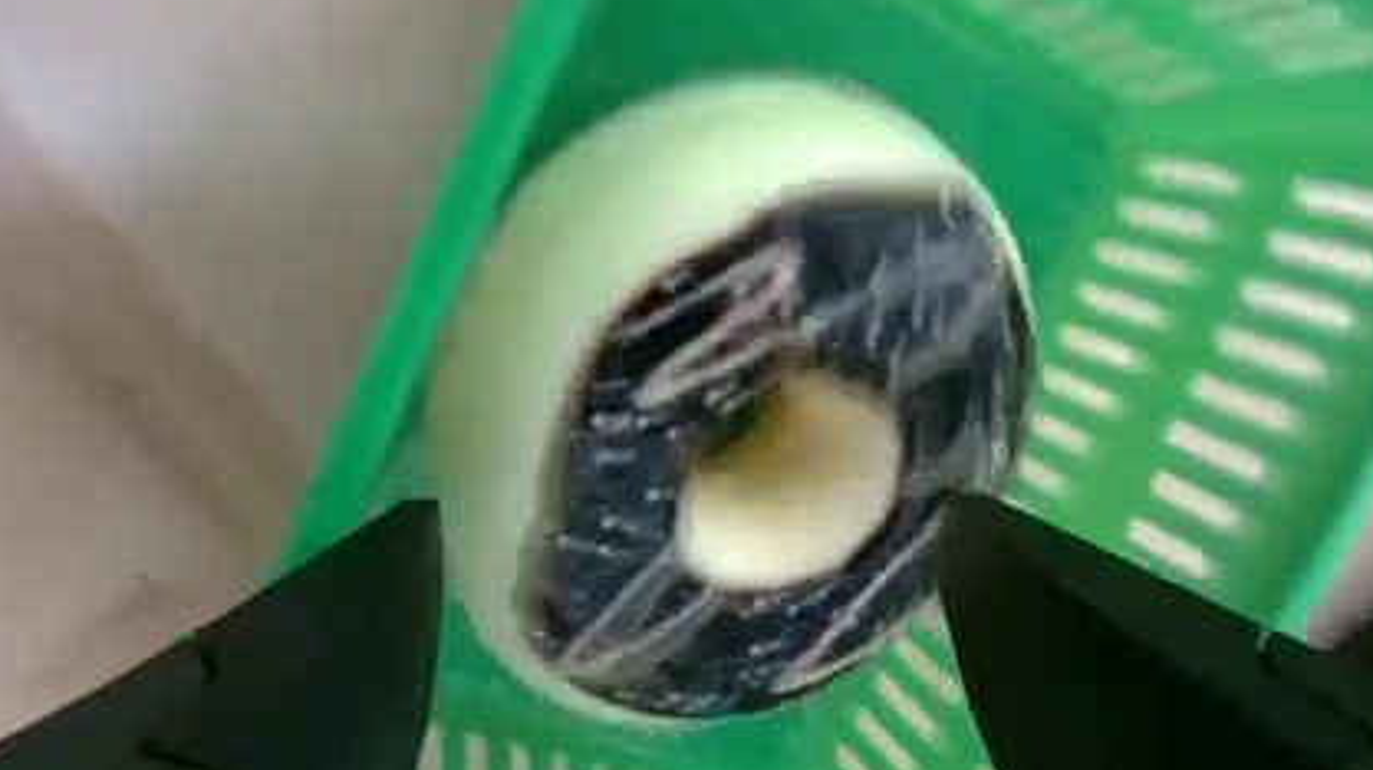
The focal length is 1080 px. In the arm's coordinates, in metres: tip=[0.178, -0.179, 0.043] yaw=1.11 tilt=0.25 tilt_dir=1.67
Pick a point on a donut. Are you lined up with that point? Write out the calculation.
Donut: pixel (640, 534)
Going straight down, the gripper lands at: (693, 521)
Gap right in the picture ≈ -0.006 m
Gap up in the picture ≈ -0.001 m
Picture right, in the arm's axes = (cos(yaw), sin(yaw)) = (cos(1.11), sin(1.11)) = (0.445, 0.896)
Picture up, in the arm's axes = (-sin(yaw), cos(yaw)) = (-0.896, 0.445)
Move = gap right * picture right + gap up * picture up = -0.006 * (0.445, 0.896) + (-0.001) * (-0.896, 0.445) = (-0.002, -0.006) m
New position = tip + move = (0.178, -0.179) + (-0.002, -0.006) = (0.176, -0.185) m
Distance to move = sqrt((-0.002)^2 + (-0.006)^2) = 0.006 m
Lined up (within 0.02 m)? 0.006 < 0.02, so yes
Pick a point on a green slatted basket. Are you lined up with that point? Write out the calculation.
Green slatted basket: pixel (1262, 113)
Going straight down, the gripper lands at: (693, 521)
Gap right in the picture ≈ 0.082 m
Gap up in the picture ≈ 0.045 m
Picture right, in the arm's axes = (cos(yaw), sin(yaw)) = (cos(1.11), sin(1.11)) = (0.445, 0.896)
Picture up, in the arm's axes = (-sin(yaw), cos(yaw)) = (-0.896, 0.445)
Move = gap right * picture right + gap up * picture up = 0.082 * (0.445, 0.896) + 0.045 * (-0.896, 0.445) = (-0.004, 0.093) m
New position = tip + move = (0.178, -0.179) + (-0.004, 0.093) = (0.174, -0.086) m
Distance to move = sqrt((-0.004)^2 + 0.093^2) = 0.093 m
Lined up (within 0.02 m)? 0.093 >= 0.02, so no
